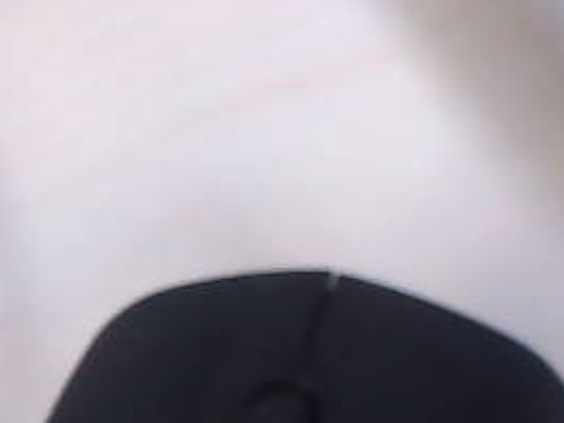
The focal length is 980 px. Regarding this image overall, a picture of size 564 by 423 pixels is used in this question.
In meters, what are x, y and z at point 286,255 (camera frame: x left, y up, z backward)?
(-0.001, -0.007, -0.165)

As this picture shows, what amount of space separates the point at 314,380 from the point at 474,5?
99 millimetres

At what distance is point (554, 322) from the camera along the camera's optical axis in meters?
0.154

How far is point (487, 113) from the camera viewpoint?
0.544 ft

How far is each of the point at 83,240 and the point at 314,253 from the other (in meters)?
0.041

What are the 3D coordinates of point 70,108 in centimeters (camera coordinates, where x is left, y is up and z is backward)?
(3.8, 1.8, -18.0)

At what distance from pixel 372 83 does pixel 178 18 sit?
3.8 centimetres

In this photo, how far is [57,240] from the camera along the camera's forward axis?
17.3cm

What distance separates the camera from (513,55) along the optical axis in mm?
168

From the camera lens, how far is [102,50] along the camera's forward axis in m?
0.182

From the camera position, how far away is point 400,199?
0.164 metres

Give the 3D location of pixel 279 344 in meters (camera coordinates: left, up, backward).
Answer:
(0.000, -0.013, -0.097)

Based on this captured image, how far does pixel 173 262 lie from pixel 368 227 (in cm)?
3.4

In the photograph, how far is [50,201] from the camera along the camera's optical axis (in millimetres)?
175

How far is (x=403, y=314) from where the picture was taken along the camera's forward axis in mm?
98

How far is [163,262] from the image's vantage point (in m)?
0.168

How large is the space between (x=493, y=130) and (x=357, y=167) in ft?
0.078

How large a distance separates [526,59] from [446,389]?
0.296ft
